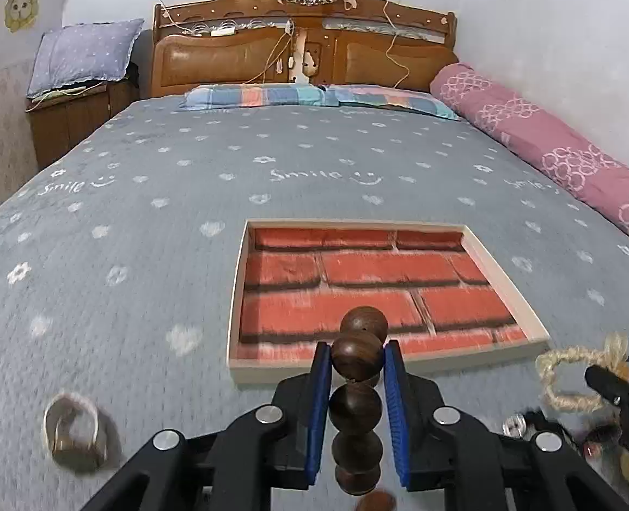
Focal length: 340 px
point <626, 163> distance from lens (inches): 28.9
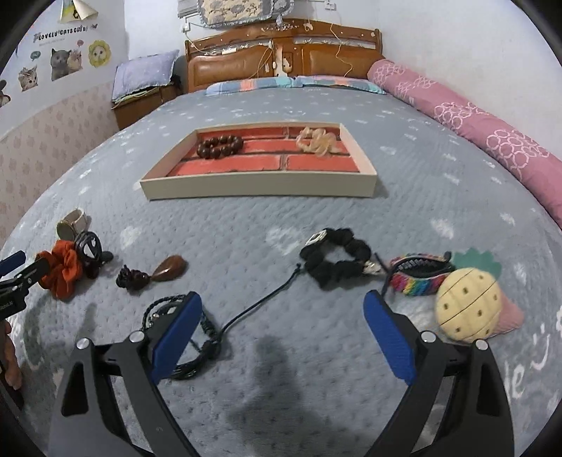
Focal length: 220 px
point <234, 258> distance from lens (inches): 8.0
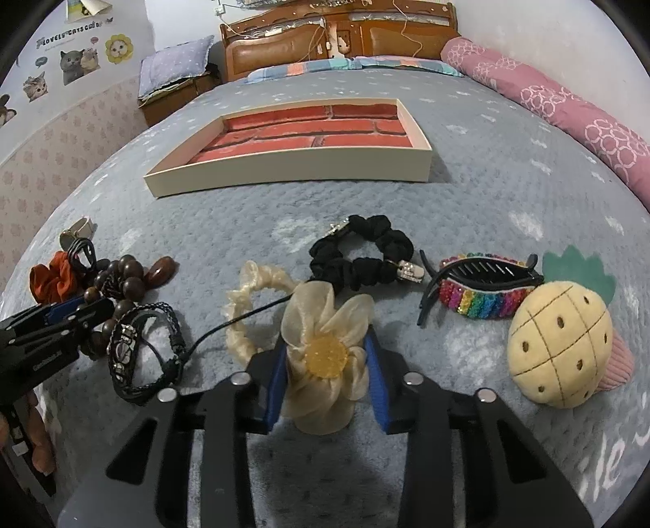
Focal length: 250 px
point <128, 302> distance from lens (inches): 5.6
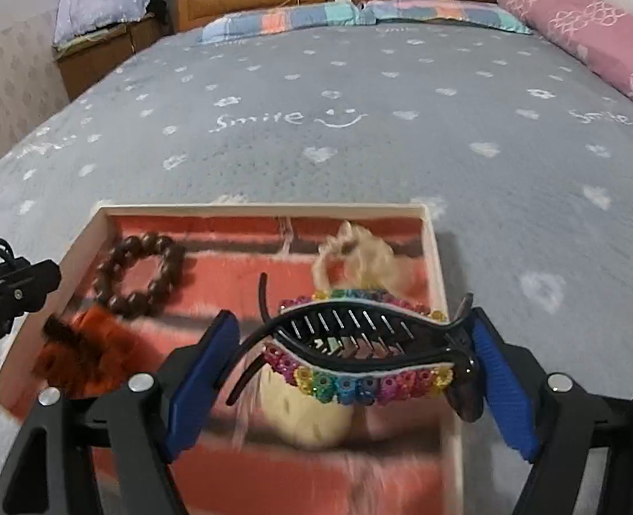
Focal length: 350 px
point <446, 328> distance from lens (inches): 4.1
